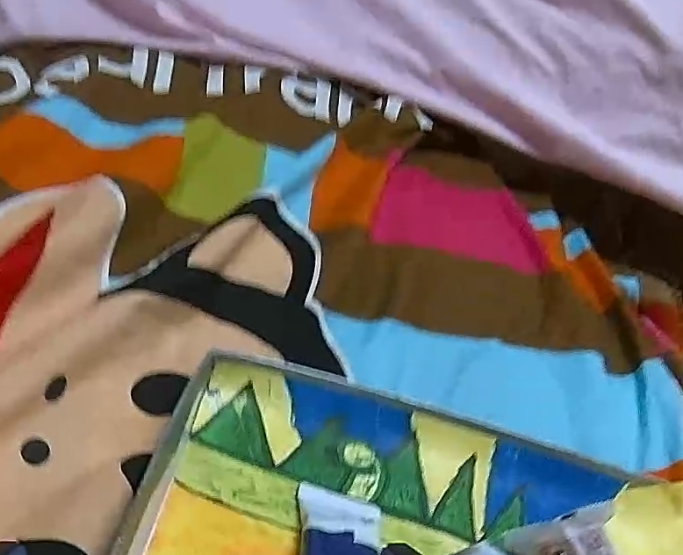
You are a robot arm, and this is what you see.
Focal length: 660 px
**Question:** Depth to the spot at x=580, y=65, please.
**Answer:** 54.0 centimeters

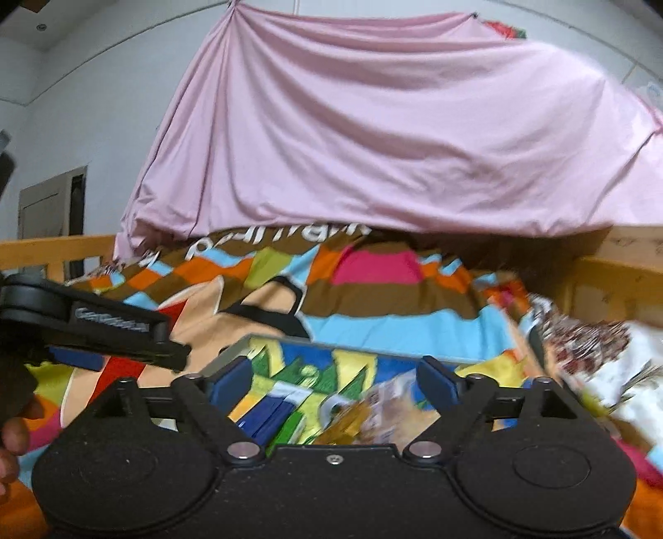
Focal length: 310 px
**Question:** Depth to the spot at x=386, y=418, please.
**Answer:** 21.0 centimeters

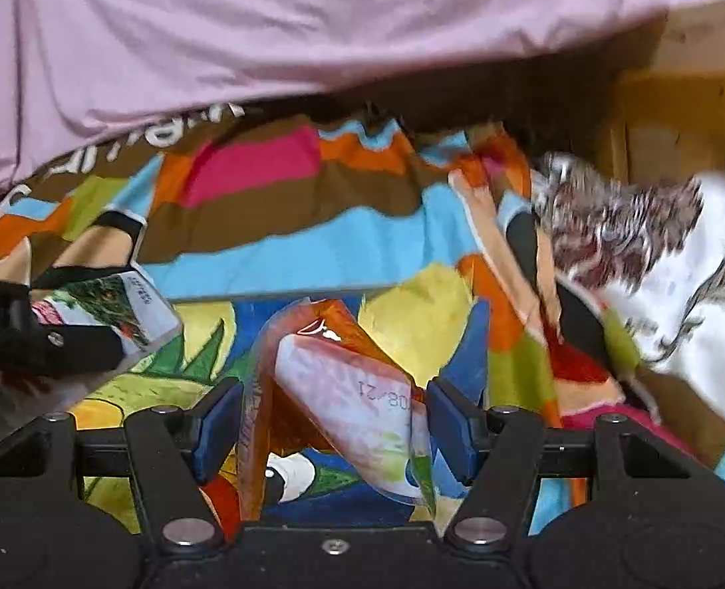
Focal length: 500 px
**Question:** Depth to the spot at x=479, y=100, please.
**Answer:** 60.6 centimeters

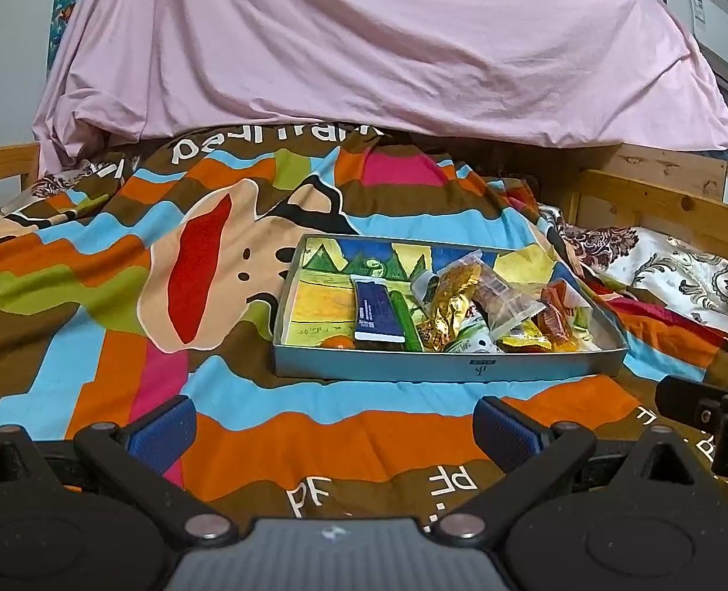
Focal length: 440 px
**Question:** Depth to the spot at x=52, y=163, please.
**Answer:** 65.4 centimeters

